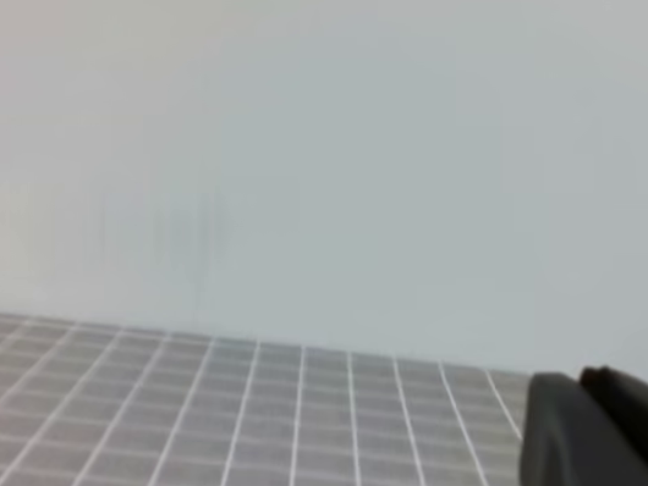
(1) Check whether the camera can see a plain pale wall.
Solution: yes
